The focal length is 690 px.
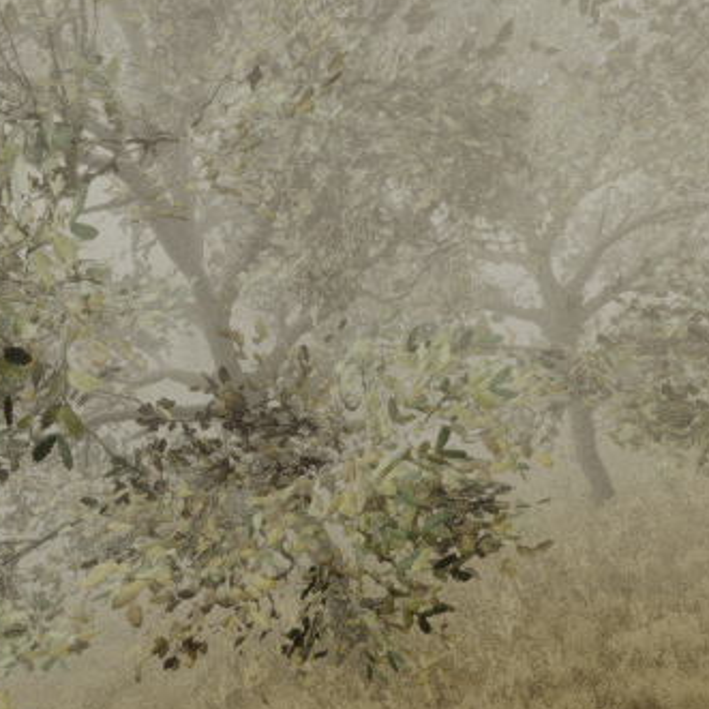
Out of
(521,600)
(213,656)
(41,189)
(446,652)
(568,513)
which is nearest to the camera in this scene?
(41,189)

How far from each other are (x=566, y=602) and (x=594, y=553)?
1.15 m

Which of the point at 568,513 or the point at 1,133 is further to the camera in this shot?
the point at 568,513

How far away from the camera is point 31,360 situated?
3.47 m

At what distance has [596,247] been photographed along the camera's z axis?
1171 cm

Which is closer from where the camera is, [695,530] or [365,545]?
[365,545]

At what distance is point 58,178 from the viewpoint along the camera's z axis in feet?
9.58

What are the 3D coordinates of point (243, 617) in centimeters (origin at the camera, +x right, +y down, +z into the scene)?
(-96, 225, 549)

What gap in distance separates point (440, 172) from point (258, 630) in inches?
317

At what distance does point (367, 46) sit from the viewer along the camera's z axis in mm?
7250

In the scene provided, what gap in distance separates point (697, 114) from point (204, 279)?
6.48 metres

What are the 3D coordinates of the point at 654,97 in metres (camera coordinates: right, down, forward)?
(3.49, -2.96, 9.17)

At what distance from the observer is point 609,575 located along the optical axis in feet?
32.6

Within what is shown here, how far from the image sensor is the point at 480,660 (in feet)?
24.2

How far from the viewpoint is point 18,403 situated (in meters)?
6.81

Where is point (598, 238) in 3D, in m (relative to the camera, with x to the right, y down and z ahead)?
(3.75, -1.71, 11.71)

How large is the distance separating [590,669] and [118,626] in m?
12.2

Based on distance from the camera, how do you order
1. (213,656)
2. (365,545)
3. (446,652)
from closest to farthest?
(365,545)
(446,652)
(213,656)

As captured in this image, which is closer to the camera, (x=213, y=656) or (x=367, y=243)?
(x=367, y=243)

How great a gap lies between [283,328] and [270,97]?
5729 millimetres

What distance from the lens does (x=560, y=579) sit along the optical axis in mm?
9766

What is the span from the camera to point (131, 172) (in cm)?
839

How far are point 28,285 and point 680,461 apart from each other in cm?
806
